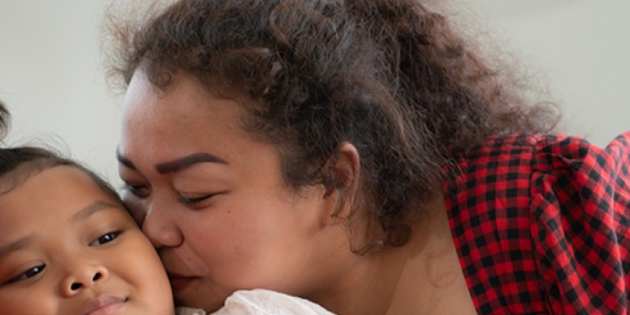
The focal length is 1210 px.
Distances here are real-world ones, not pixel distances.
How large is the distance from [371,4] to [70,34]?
1295 mm

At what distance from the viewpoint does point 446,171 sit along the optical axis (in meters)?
1.31

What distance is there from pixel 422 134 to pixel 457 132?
0.17 ft

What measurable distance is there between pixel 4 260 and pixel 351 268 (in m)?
0.38

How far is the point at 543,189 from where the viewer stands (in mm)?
1209

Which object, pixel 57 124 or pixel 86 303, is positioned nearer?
pixel 86 303

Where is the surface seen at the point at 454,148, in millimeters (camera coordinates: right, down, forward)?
(155, -9, 1347)

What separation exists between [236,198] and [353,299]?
0.62ft

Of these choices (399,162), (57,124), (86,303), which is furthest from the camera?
(57,124)

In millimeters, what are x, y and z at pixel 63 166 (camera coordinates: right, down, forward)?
(-252, 10, 1210)

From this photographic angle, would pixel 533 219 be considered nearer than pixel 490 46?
Yes

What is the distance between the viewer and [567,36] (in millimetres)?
2539

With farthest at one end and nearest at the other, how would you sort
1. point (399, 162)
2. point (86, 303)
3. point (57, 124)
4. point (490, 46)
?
point (57, 124) → point (490, 46) → point (399, 162) → point (86, 303)

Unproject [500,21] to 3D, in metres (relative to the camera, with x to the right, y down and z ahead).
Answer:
(0.40, -0.29, 2.59)

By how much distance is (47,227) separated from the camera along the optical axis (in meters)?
1.12

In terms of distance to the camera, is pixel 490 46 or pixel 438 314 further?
pixel 490 46

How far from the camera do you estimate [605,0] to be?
8.22 feet

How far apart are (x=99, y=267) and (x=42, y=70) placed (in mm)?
1462

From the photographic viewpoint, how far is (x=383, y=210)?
1.30 m

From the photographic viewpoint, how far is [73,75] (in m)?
2.56

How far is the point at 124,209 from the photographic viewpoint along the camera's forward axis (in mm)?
1211

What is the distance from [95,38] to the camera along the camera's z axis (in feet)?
8.51

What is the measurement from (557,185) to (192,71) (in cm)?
39
